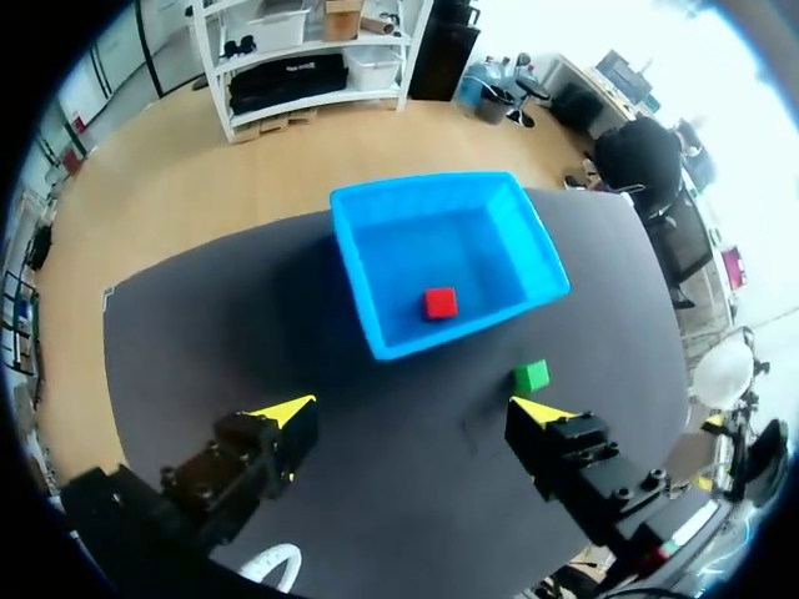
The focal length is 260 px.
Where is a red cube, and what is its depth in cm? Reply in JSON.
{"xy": [438, 303], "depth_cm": 26.4}
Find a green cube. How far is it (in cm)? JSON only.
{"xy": [532, 374], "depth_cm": 26.9}
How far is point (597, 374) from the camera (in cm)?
32.2
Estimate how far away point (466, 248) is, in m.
0.32
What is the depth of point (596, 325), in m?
0.34
